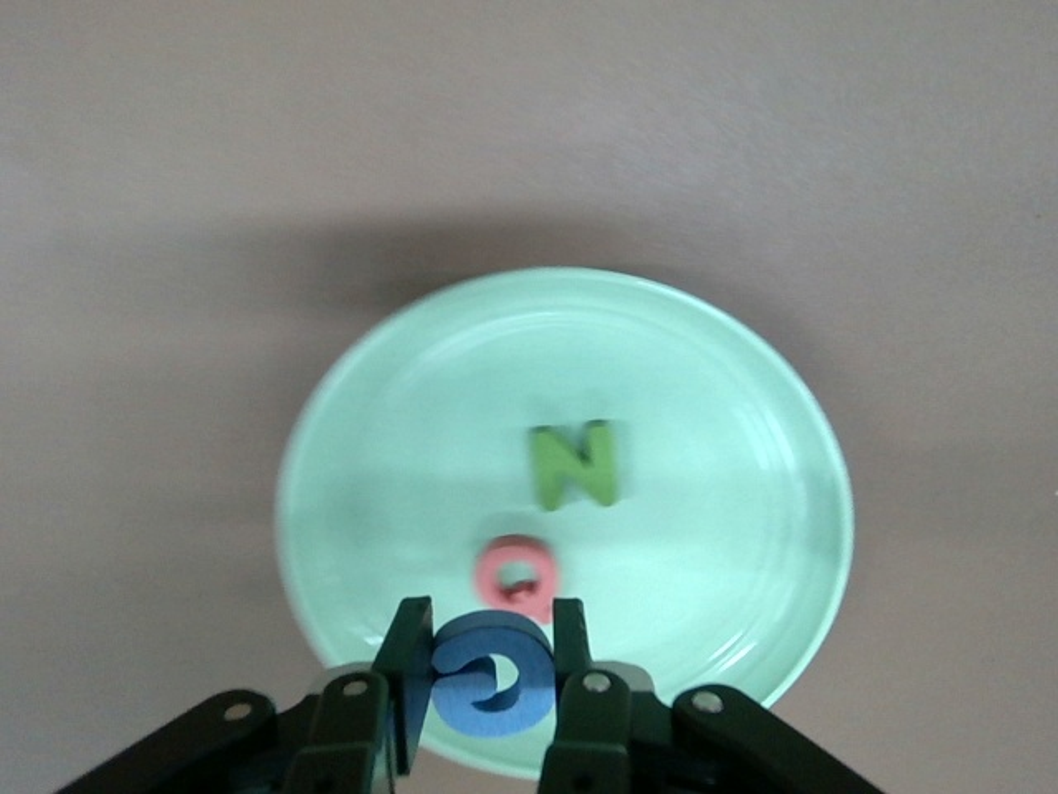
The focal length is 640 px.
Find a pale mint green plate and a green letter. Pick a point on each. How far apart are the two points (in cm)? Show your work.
Pale mint green plate: at (711, 578), depth ≈ 24.2 cm
Green letter: at (559, 463), depth ≈ 23.0 cm
Gap in the image plane ≈ 7.3 cm
Depth gap = 24.2 − 23.0 = 1.2 cm
Distance = √(gap in the image plane² + depth gap²) = √(7.3² + 1.2²) = 7.4 cm
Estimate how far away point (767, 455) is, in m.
0.225
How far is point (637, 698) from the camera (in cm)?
11.9
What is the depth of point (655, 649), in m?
0.251
